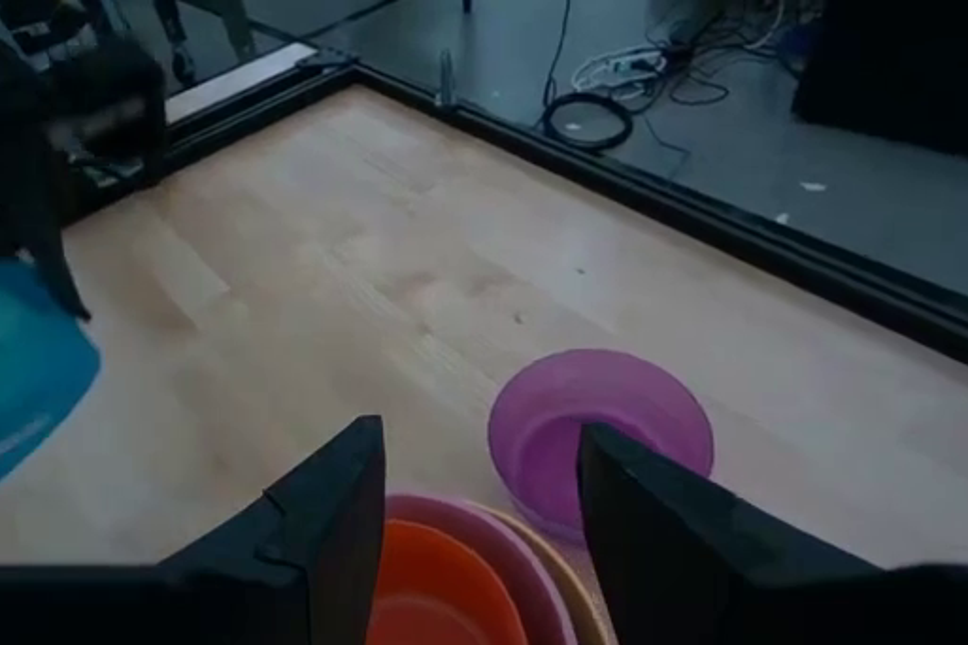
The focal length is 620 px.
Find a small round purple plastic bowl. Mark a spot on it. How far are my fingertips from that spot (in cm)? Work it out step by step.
Where the fingertips would meet: at (473, 447), depth ≈ 10.9 cm
Small round purple plastic bowl: at (589, 385), depth ≈ 38.3 cm
Ahead = object depth − fingertip depth = 38.3 − 10.9 = 27.4 cm
Right of the fingertips ≈ 9.9 cm
Down from the fingertips ≈ 0.8 cm
Straight-line distance = √(ahead² + right² + down²) = √(27.4² + 9.9² + 0.8²) = 29.1 cm
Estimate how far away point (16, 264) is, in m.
0.240
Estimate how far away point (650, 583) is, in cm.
7.5
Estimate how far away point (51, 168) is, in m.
0.266
